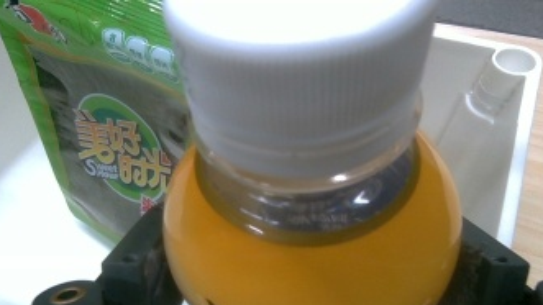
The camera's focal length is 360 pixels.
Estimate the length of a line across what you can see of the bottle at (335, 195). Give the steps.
Real span ≈ 5.8 cm
Edges: (168, 195), (455, 195)
Span in pixels = 455 - 168 = 287 px
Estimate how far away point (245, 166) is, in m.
0.060
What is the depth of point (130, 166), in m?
0.152
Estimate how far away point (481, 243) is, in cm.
7.4
